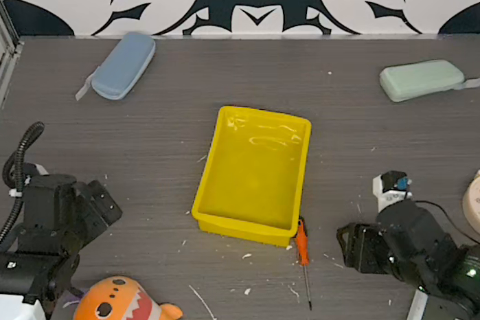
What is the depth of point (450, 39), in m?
1.264
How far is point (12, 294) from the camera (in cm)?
54.6
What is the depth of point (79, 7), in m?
1.215
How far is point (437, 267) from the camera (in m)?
0.622
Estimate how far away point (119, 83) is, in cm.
112.4
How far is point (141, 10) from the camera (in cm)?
122.6
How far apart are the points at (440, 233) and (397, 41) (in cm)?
71.7
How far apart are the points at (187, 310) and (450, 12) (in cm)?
88.7
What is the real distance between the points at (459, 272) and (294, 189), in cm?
35.5
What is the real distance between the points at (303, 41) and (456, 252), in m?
0.706
